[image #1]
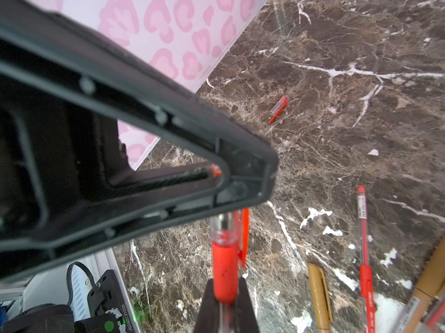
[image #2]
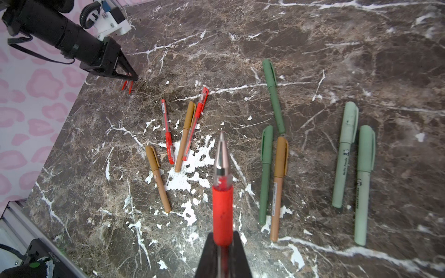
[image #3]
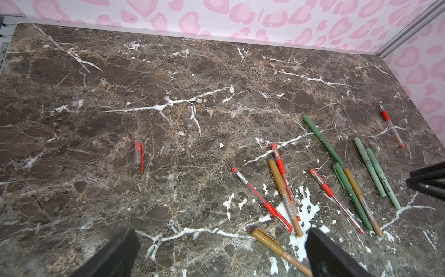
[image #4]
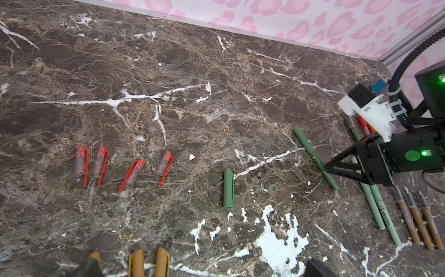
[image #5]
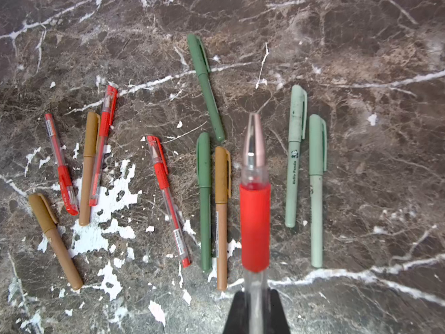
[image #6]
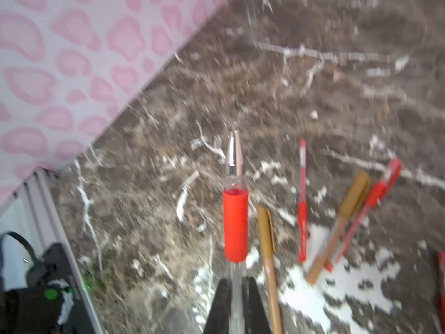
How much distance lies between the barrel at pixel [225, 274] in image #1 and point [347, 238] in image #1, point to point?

215 millimetres

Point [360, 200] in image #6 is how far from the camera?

210 millimetres

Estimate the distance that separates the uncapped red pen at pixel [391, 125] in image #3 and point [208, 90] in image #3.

557 millimetres

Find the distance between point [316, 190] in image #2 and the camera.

215 millimetres

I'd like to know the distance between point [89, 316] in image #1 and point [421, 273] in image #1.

510 millimetres

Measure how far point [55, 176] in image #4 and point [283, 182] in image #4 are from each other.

347 millimetres

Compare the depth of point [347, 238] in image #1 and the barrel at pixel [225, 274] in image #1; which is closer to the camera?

the barrel at pixel [225, 274] in image #1

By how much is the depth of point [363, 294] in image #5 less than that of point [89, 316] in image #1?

160 millimetres

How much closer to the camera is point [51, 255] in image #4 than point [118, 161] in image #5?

102 millimetres

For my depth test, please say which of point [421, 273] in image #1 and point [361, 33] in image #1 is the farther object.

point [361, 33] in image #1

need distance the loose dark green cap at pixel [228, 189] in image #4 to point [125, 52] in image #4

281 millimetres

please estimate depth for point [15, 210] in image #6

439 millimetres

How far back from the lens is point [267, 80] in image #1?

367 millimetres

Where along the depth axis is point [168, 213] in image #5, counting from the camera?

270 millimetres

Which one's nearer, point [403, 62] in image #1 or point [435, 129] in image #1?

point [435, 129] in image #1

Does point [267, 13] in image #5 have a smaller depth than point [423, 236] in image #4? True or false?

true

